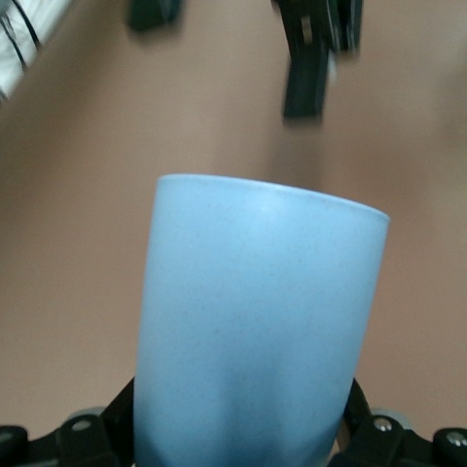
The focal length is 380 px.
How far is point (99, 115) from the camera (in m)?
0.624
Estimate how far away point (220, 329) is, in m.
0.097
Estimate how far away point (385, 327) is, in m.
0.526
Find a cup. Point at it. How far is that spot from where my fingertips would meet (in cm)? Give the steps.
Where the fingertips would meet: at (245, 380), depth ≈ 16.4 cm
Cup: at (258, 321), depth ≈ 9.6 cm
Ahead = object depth - fingertip depth = 9.6 - 16.4 = -6.8 cm
Right of the fingertips ≈ 0.7 cm
Down from the fingertips ≈ -4.1 cm
Distance = sqrt(ahead^2 + right^2 + down^2) = sqrt((-6.8)^2 + 0.7^2 + (-4.1)^2) = 8.0 cm
